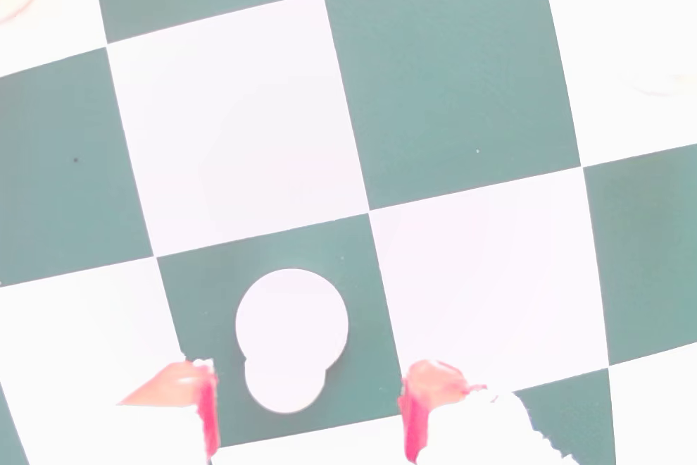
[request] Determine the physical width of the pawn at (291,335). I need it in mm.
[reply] 19 mm
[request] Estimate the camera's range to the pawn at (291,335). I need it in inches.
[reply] 5.7 in
